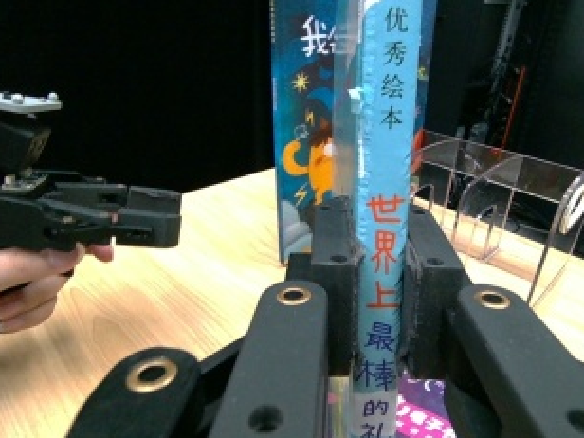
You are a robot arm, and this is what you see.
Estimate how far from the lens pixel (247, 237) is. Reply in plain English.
The image puts pixel (247, 237) at a depth of 52 cm.
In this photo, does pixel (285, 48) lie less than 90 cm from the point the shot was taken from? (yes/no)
yes
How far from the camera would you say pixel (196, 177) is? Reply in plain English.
The depth of pixel (196, 177) is 130 cm.
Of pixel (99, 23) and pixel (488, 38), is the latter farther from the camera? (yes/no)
yes
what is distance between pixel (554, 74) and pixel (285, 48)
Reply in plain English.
The straight-line distance between pixel (554, 74) and pixel (285, 48) is 176 cm.
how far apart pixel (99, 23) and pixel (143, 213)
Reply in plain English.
The estimated distance from pixel (143, 213) to pixel (99, 23) is 89 cm.
